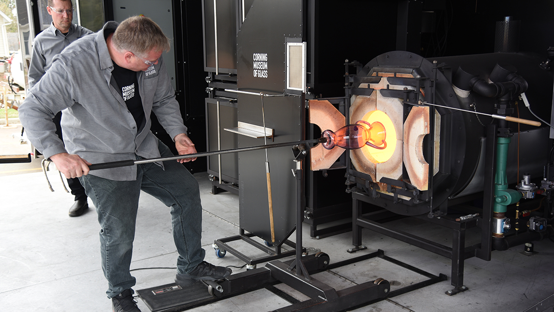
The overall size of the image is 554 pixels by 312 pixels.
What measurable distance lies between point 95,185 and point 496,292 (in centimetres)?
240

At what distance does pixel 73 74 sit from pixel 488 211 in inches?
95.8

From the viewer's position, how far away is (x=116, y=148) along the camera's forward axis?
2516 millimetres

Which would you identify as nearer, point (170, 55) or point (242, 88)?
point (242, 88)

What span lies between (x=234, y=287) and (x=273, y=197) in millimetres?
711

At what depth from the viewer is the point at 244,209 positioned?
3.73 metres

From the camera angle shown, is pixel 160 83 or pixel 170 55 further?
pixel 170 55

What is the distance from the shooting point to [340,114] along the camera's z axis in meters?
3.29

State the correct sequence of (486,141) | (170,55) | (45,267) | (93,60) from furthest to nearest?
1. (170,55)
2. (45,267)
3. (486,141)
4. (93,60)

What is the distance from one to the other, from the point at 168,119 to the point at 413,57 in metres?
1.49

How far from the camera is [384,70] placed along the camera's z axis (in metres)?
3.08

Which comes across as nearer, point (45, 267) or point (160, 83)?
point (160, 83)

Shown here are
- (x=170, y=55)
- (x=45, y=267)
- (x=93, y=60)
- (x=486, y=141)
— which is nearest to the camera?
(x=93, y=60)

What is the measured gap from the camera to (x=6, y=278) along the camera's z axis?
10.9 ft

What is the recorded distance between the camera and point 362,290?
281 cm

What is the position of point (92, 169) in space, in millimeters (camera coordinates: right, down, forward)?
(-806, 60, 2164)

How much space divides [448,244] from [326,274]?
1097 millimetres

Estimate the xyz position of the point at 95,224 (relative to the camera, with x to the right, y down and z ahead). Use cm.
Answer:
(-159, 60, 434)

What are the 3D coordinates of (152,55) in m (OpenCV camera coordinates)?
(-0.60, -0.48, 2.39)

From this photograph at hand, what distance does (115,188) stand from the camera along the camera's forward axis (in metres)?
2.51

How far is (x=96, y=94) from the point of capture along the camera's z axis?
2.40m

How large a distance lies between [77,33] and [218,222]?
2024 millimetres

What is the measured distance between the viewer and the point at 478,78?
2.81m
